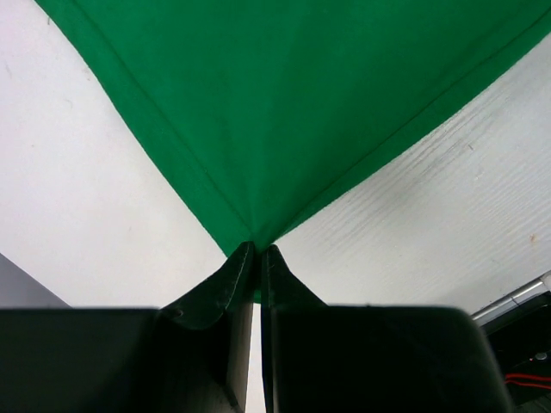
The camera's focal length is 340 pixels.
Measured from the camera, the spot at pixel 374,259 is 9 inches away.
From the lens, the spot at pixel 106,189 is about 11 inches away.
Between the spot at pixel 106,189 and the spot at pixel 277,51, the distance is 7 inches.
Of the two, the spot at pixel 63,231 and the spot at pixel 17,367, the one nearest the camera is the spot at pixel 17,367.
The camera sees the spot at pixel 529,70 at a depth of 7 inches.
